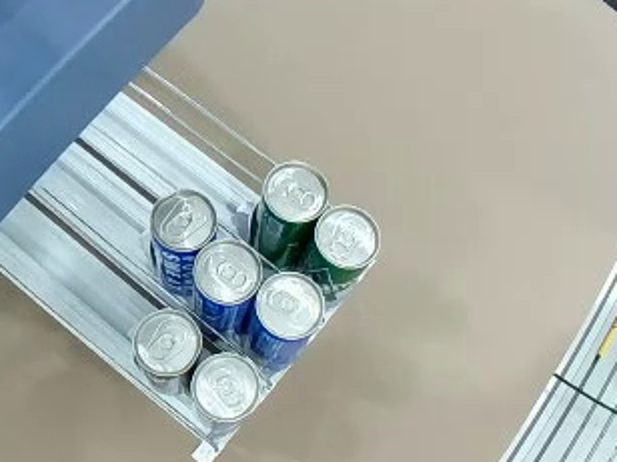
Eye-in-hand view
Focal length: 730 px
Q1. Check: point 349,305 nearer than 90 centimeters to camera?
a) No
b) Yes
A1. b

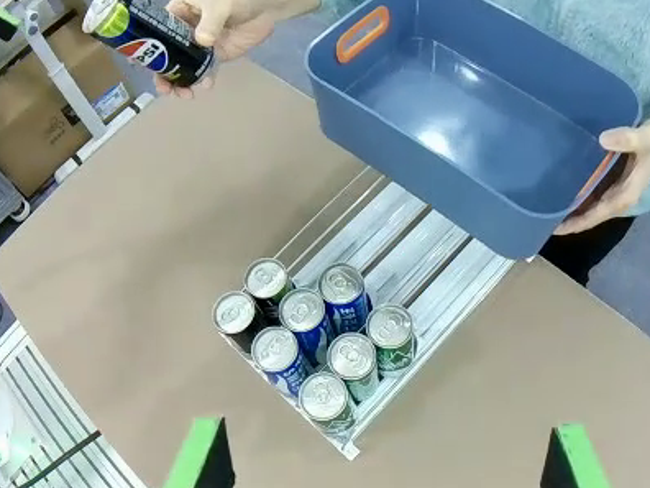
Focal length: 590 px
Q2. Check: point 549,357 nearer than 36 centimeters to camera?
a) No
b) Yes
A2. a

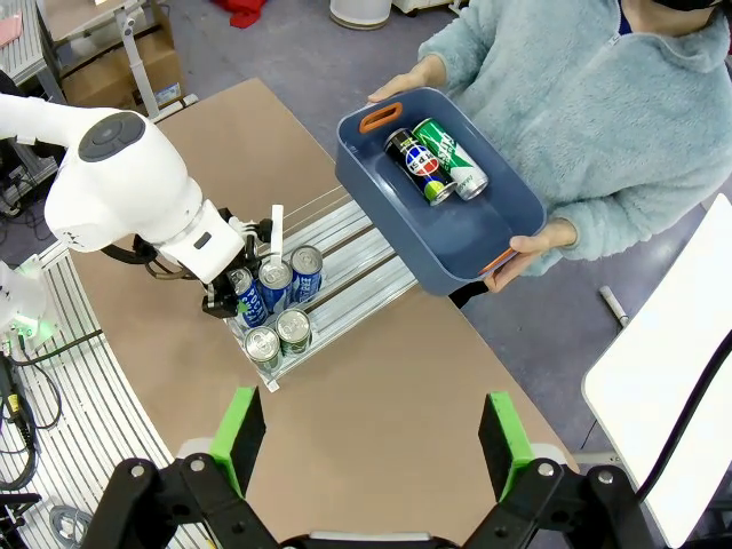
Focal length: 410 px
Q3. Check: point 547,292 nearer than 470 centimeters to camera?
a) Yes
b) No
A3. a

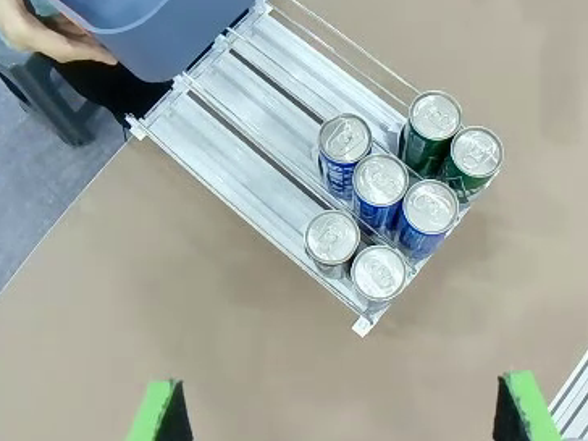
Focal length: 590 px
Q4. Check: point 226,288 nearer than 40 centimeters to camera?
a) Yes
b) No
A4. b

